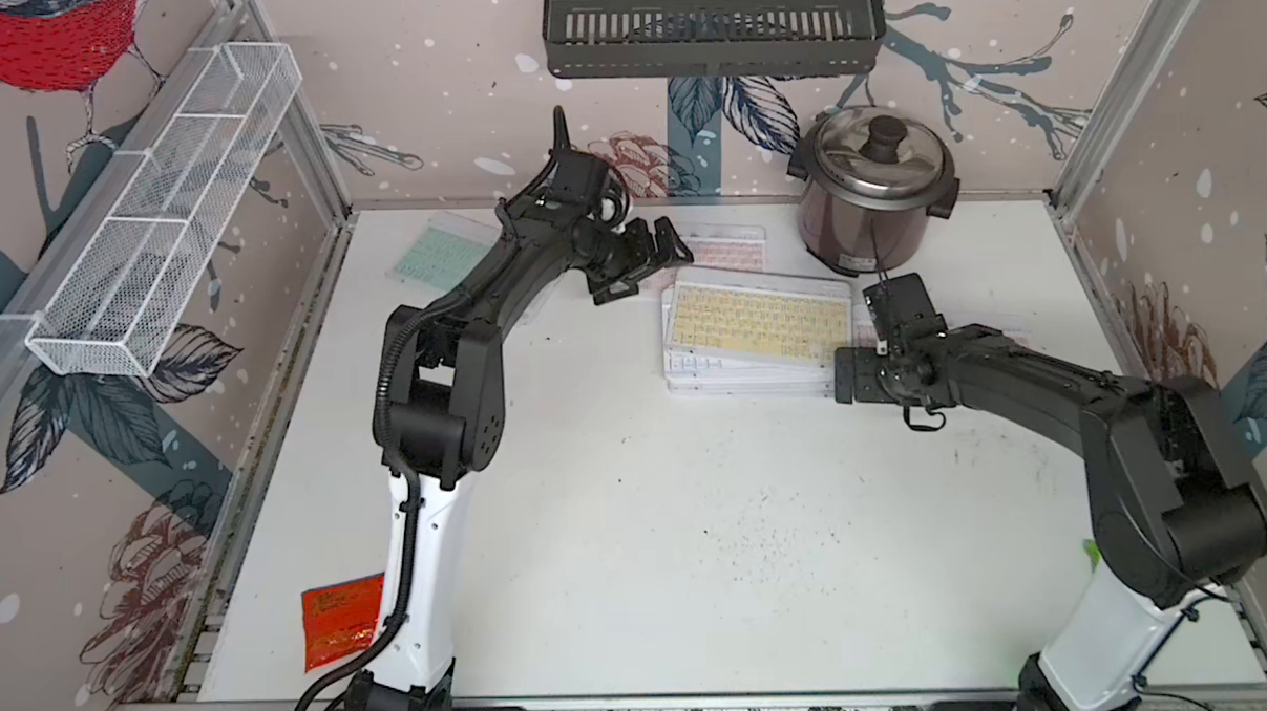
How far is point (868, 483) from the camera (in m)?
0.925
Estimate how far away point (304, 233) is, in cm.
121.7
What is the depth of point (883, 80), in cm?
111.8
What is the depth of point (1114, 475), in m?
0.500
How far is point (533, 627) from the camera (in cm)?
85.7
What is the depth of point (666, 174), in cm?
124.8
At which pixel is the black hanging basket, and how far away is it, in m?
(600, 19), 0.955 m
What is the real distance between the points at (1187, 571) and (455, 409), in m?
0.519
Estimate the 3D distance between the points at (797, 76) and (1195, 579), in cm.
80.4
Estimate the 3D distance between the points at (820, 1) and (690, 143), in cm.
32.7
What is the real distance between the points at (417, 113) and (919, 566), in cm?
91.3
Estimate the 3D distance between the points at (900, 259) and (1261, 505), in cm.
63.8
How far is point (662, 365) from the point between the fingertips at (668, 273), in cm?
12.2
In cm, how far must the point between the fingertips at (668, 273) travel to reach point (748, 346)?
14.5
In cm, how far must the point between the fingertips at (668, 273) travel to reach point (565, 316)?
18.3
